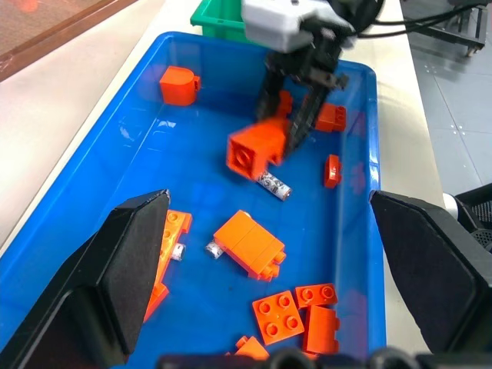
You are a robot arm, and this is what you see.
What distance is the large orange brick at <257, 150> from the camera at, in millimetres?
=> 239 millimetres
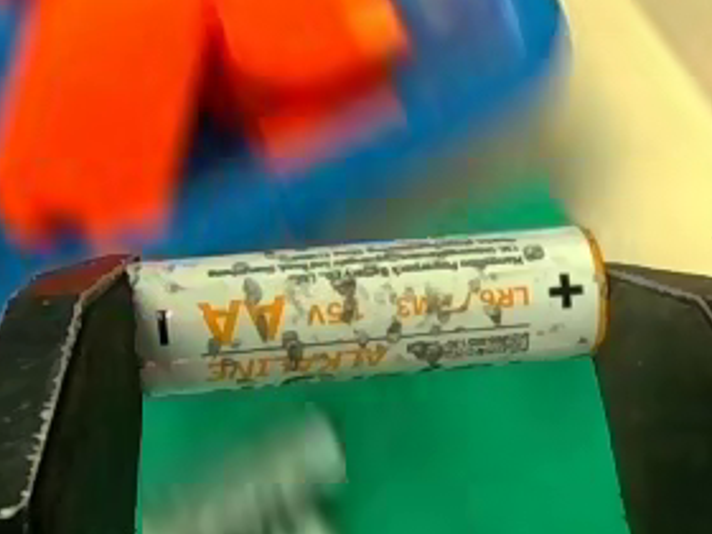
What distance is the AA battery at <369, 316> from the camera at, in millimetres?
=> 97 millimetres
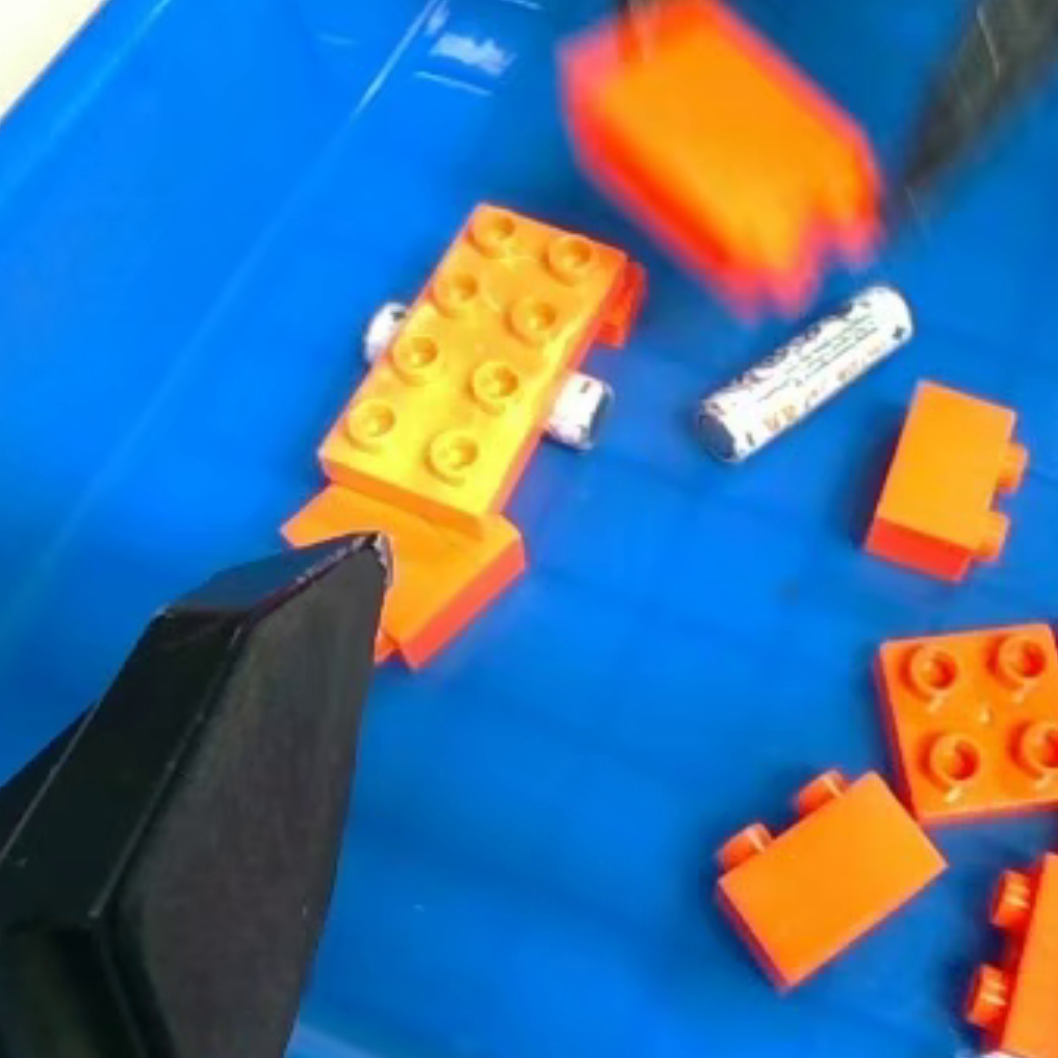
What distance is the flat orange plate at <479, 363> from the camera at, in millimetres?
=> 204 millimetres
